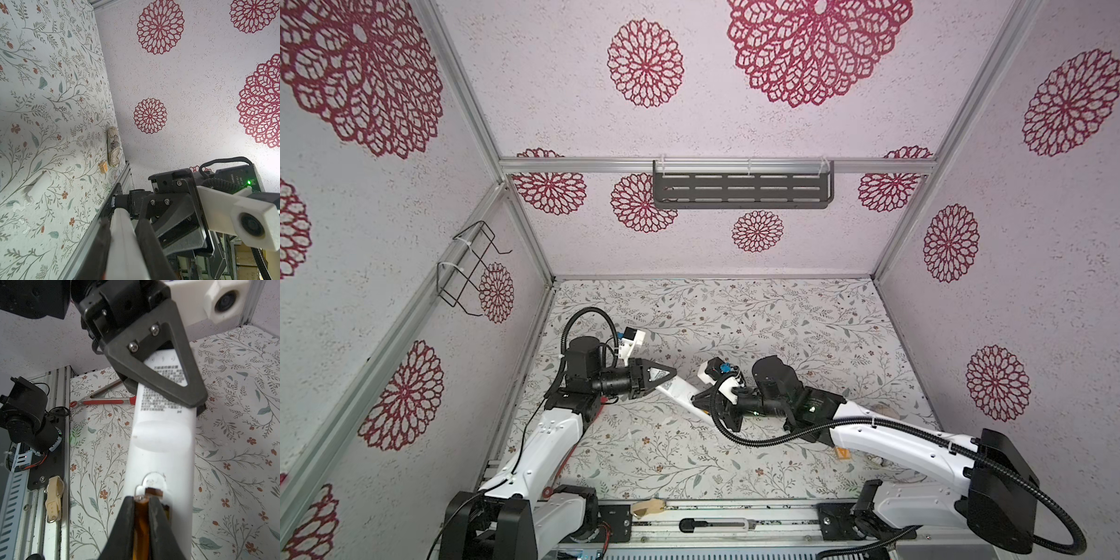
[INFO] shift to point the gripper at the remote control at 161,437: right 0.015 m and up 0.025 m
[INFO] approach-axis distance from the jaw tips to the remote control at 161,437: 0.030 m
